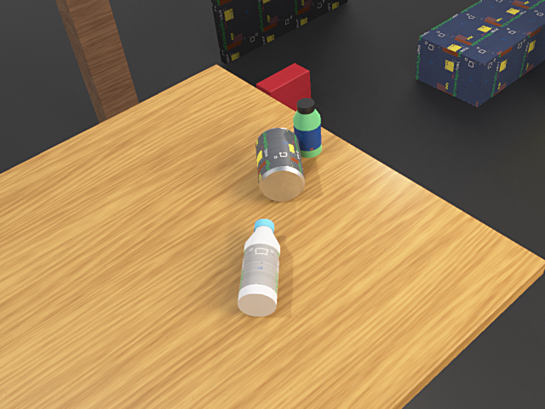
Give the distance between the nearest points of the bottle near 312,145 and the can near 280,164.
0.6 centimeters

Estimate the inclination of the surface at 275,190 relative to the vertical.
0 degrees

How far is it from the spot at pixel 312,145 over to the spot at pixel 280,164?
12.4 centimeters

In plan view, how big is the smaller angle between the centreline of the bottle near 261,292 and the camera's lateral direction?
87 degrees

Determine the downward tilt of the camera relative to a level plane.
44 degrees

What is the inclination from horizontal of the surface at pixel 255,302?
90 degrees

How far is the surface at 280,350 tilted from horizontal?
0 degrees

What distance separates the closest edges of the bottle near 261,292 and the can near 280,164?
7.1 centimeters

